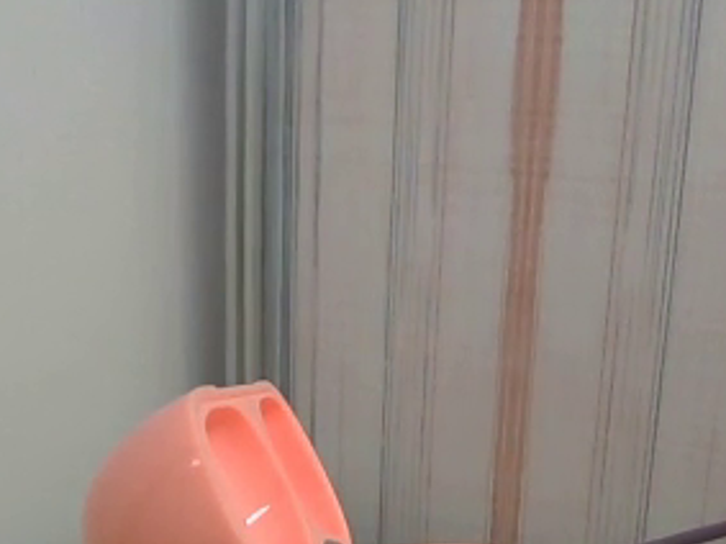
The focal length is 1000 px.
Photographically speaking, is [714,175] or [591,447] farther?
[591,447]

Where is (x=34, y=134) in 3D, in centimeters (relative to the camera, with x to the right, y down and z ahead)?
(-24.3, -10.0, 77.1)

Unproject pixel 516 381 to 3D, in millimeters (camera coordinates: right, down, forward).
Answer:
(128, 91, 818)

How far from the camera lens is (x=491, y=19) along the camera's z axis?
79.7 cm

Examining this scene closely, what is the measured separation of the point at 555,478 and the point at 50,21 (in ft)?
1.73

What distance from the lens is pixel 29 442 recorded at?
79.7 centimetres

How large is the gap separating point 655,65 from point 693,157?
74mm

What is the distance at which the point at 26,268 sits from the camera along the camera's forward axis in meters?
0.78

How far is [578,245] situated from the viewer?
30.78 inches

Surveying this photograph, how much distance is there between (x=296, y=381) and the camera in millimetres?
922

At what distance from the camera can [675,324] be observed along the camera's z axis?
750 mm

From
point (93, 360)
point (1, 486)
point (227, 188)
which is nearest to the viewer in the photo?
point (1, 486)

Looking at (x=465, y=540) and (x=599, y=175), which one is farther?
(x=465, y=540)

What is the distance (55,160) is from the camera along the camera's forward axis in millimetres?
791

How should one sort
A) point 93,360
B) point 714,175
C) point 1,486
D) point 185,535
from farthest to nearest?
1. point 93,360
2. point 1,486
3. point 714,175
4. point 185,535

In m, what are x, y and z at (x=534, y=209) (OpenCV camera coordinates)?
(0.137, -0.049, 0.796)

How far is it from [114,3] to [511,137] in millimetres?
332

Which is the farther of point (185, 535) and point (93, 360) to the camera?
point (93, 360)

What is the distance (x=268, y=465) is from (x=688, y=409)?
717 mm

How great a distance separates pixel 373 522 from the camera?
900 mm

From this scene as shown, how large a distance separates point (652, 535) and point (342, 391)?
0.977ft

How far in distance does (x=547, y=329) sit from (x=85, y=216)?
1.253 ft

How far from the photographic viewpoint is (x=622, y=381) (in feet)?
2.54
